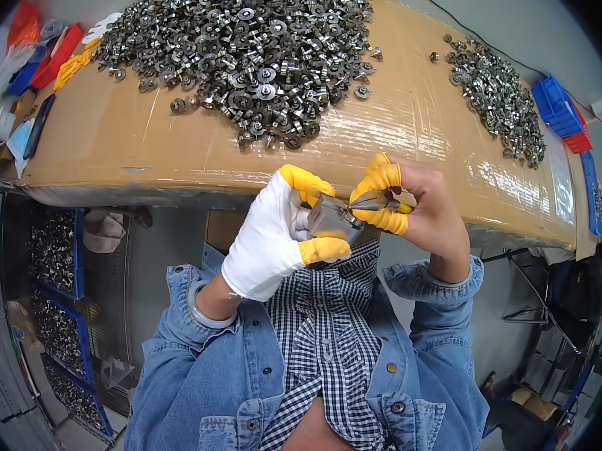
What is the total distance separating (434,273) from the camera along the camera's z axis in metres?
0.250

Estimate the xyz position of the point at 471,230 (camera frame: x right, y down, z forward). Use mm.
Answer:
(279, 6, 303)

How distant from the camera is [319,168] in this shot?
270mm

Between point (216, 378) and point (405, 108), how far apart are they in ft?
1.381

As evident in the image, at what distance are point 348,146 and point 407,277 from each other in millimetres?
203

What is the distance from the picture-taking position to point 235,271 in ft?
0.658

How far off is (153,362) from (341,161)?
34.8 cm

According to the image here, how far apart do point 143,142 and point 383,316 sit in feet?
1.558

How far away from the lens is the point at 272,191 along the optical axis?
19.7 centimetres

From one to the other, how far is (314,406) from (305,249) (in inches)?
6.15

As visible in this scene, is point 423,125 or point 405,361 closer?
point 405,361

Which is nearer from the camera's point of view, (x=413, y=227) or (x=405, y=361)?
(x=413, y=227)

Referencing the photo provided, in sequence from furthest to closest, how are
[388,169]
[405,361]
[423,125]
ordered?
1. [423,125]
2. [405,361]
3. [388,169]

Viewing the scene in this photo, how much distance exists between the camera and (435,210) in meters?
0.168

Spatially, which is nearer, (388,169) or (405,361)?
(388,169)

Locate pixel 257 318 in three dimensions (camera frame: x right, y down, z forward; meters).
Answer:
(-0.058, 0.127, 0.295)

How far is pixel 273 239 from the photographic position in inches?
7.55

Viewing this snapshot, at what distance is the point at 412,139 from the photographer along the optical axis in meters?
0.280

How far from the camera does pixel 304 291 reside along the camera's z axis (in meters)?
0.390

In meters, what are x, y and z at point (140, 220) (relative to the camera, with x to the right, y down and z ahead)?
(-0.701, -0.026, 0.838)

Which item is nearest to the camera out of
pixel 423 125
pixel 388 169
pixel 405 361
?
pixel 388 169

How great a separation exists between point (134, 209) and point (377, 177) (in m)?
1.027

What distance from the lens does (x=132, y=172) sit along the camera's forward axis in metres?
0.250
